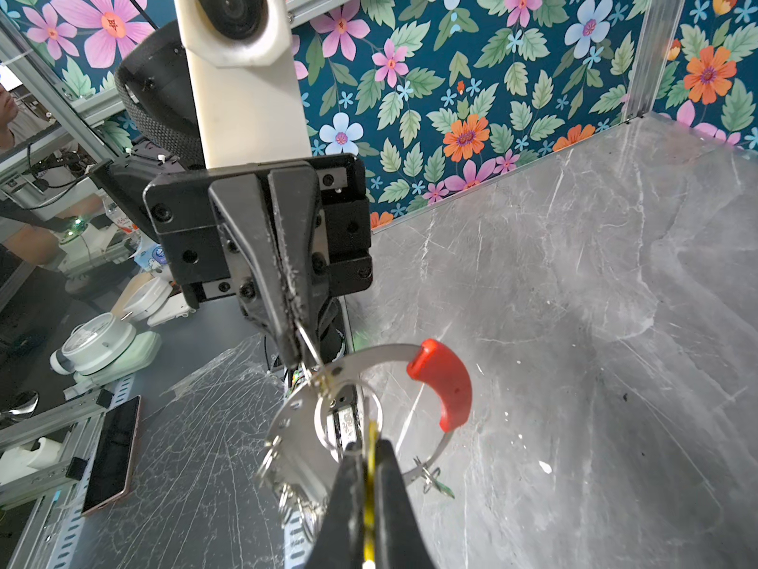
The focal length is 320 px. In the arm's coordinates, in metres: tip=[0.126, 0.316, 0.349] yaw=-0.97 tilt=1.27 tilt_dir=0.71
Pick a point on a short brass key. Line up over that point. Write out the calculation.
Short brass key: at (369, 468)
Spot straight below the gripper: (468, 566)
Gap right in the picture ≈ 0.007 m (measured in the arm's xy plane; from this camera angle, the point appears left of the landing spot)
Gap up in the picture ≈ -0.008 m (measured in the arm's xy plane; from this camera angle, the point appears above the landing spot)
Picture right, in the arm's axes = (cos(yaw), sin(yaw)) = (cos(-0.97), sin(-0.97)) = (0.565, -0.825)
Picture up, in the arm's axes = (-sin(yaw), cos(yaw)) = (0.825, 0.565)
Move = gap right × picture right + gap up × picture up = 0.007 × (0.565, -0.825) + (-0.008) × (0.825, 0.565) = (-0.003, -0.010) m
Target = tip + move = (0.126, 0.316) + (-0.003, -0.010) = (0.123, 0.306) m
Distance to move = √((-0.003)² + (-0.010)²) = 0.010 m
Lined up before the move (within 0.02 m)? 0.010 < 0.02, so yes
